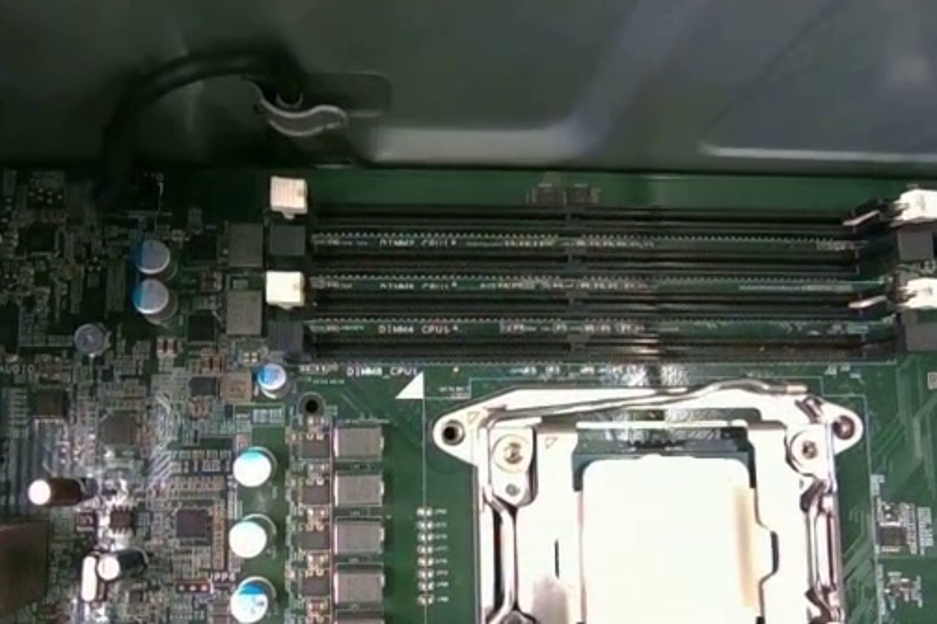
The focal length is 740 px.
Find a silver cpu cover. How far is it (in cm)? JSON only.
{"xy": [660, 535], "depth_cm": 16.2}
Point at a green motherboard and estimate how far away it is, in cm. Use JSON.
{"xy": [148, 410], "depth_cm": 16.6}
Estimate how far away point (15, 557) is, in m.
0.147
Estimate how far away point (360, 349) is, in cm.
16.9
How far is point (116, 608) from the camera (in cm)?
16.1
